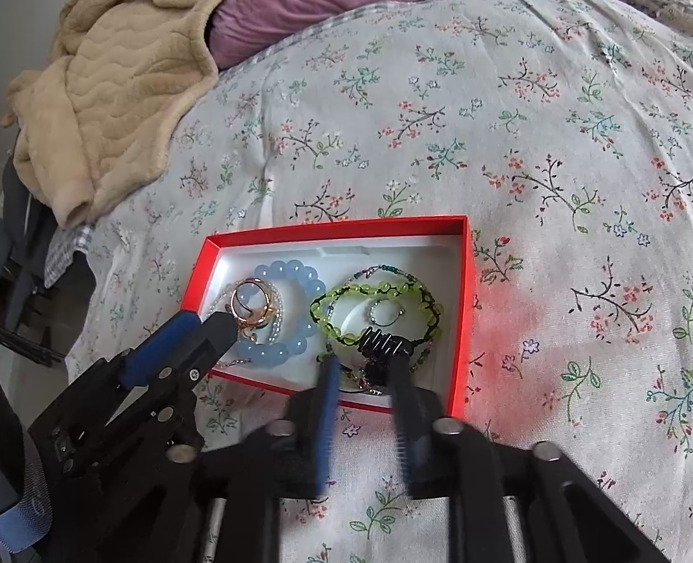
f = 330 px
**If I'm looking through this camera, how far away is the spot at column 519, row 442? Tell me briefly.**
Looks like 13.2 cm.

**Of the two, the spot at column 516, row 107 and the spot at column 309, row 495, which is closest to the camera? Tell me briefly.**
Pretty sure it's the spot at column 309, row 495.

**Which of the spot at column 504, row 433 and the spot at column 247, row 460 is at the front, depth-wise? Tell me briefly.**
It's the spot at column 247, row 460.

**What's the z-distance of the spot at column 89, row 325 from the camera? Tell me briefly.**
It's about 44.2 cm away.

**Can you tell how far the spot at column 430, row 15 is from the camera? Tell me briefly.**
It's 27.6 cm away.

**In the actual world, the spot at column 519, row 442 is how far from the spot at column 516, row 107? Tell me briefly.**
It's about 24.5 cm.

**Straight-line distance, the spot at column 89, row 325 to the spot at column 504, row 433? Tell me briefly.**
approx 61.4 cm

